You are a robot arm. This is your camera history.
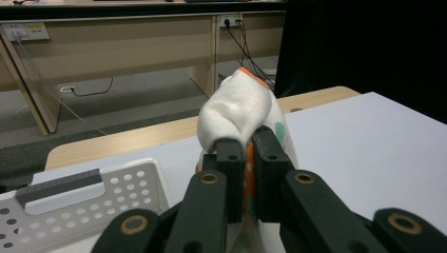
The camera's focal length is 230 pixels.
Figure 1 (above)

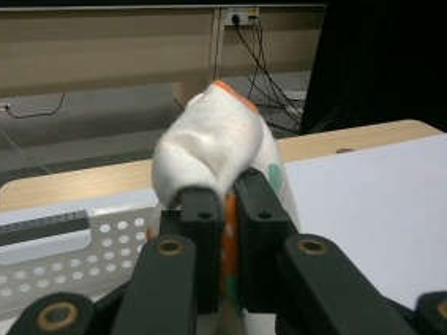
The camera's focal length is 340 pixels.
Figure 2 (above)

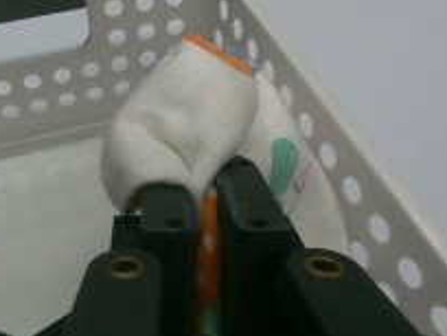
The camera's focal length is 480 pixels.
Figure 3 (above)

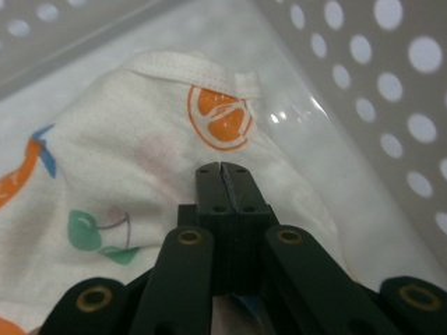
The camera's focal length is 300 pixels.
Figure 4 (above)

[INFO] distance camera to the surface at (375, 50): 9.3 centimeters
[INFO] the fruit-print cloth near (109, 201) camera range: 9.7 centimeters
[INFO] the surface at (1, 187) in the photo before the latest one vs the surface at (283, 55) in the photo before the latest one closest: the surface at (283, 55) in the photo before the latest one
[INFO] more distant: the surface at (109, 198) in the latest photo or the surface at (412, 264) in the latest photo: the surface at (412, 264) in the latest photo
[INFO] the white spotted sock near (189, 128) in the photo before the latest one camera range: 10.4 centimeters
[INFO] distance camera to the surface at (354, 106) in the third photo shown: 28.1 centimeters
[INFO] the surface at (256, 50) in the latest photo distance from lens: 13.9 centimeters
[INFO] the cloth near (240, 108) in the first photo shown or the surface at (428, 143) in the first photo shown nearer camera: the cloth near (240, 108) in the first photo shown
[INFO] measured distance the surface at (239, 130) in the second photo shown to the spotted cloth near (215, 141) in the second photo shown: 1.0 centimeters
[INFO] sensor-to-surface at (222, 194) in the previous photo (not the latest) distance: 9.3 centimeters
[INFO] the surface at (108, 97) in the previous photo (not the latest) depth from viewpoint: 24.4 centimeters
